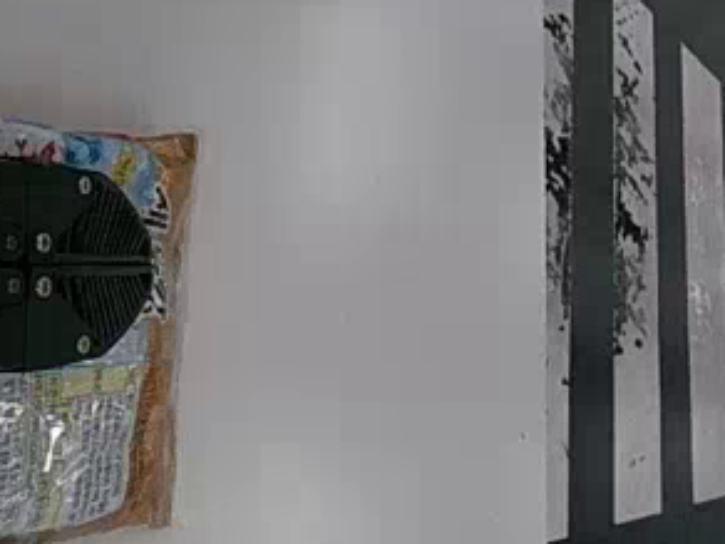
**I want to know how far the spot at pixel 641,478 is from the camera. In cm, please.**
223.9 cm.

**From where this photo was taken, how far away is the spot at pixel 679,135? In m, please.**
Roughly 2.771 m.

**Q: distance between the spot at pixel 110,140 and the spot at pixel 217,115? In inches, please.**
Just about 2.4 in.

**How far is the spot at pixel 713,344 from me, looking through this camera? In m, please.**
Its depth is about 2.861 m.

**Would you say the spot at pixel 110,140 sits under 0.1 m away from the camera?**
No

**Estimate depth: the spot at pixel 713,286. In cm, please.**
About 292.2 cm from the camera.

